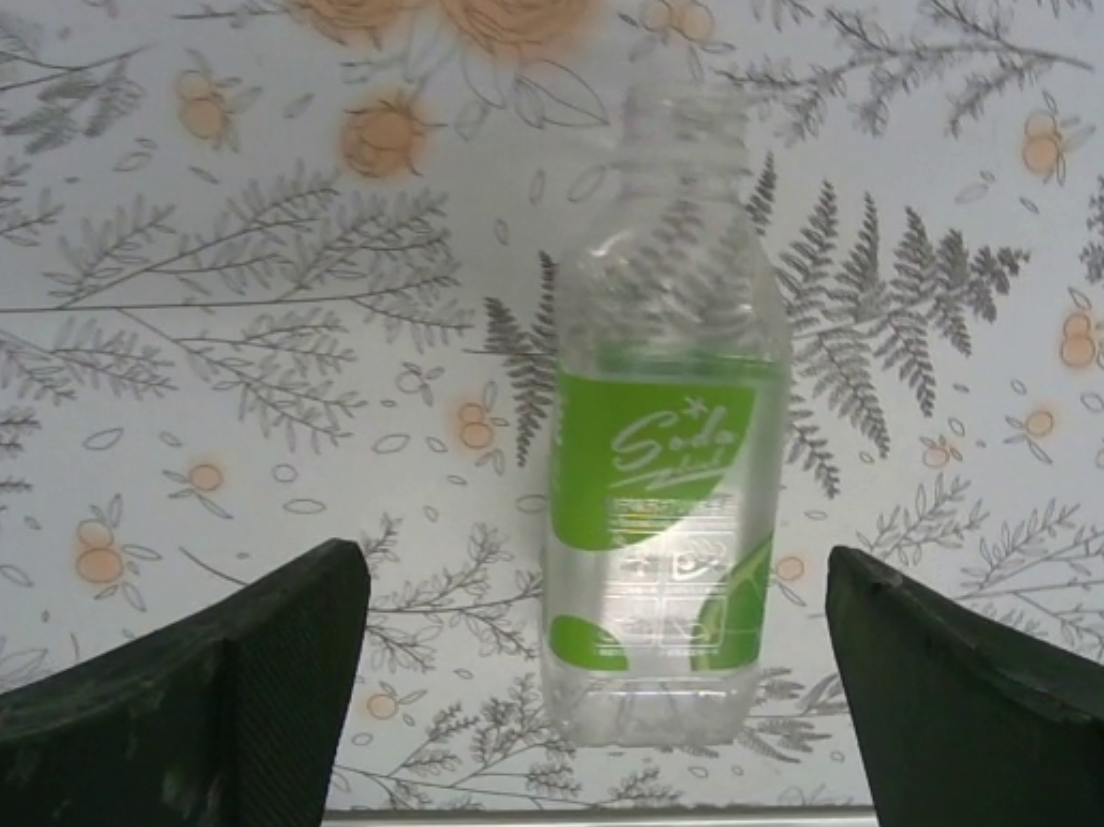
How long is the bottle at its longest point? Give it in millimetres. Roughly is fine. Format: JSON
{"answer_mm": 175}

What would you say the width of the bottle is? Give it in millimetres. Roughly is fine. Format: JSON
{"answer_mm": 54}

